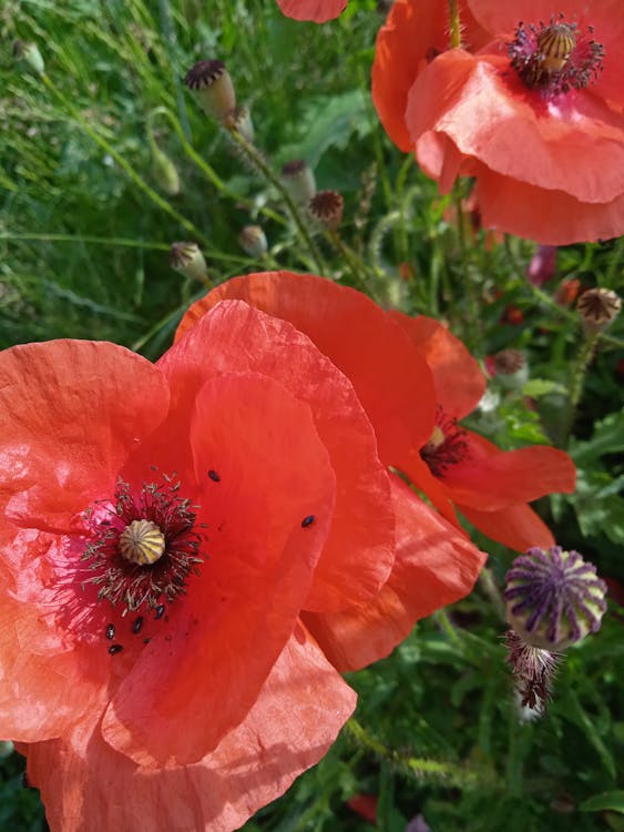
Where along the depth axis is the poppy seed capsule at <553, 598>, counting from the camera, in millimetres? It's roughly 156 millimetres from the lens.
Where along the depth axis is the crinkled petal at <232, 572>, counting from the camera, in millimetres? It's roughly 169 millimetres from the lens.
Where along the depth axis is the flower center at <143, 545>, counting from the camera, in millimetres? It's roughly 165 millimetres from the lens.
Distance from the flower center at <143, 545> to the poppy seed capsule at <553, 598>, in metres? approx 0.055 metres
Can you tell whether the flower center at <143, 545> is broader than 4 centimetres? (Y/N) N
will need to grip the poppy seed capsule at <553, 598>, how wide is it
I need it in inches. About 0.5 inches.
